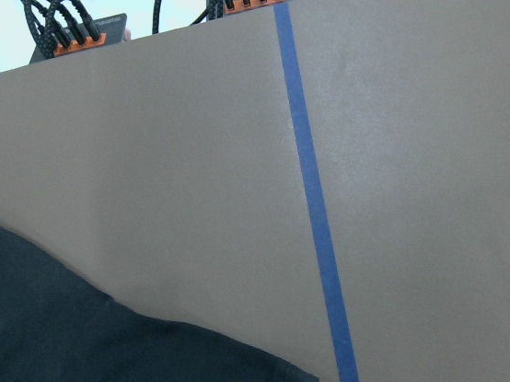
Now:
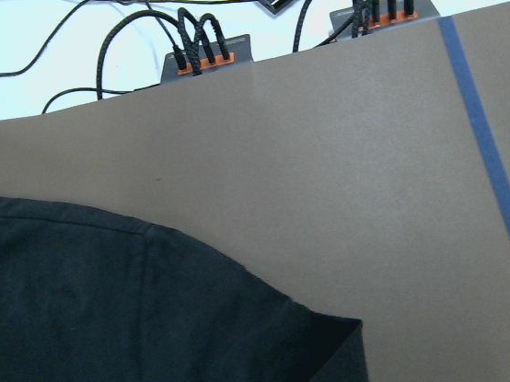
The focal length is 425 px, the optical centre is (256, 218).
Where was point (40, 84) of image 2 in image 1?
out of view
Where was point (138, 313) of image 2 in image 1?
out of view
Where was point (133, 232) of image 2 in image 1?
out of view
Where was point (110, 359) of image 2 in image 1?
out of view
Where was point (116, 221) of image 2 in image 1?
out of view
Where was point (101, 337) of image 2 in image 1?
out of view
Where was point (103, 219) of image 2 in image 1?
out of view
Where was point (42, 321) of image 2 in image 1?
out of view
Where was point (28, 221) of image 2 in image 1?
out of view
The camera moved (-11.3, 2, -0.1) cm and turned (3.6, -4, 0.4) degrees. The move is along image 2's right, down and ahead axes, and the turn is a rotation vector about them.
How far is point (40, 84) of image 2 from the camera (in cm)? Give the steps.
Match in image 1: out of view, so can't triangulate
Depth by eye ≈ 51.0 cm
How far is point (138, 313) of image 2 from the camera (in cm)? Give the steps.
Match in image 1: out of view, so can't triangulate
Depth by eye ≈ 27.6 cm
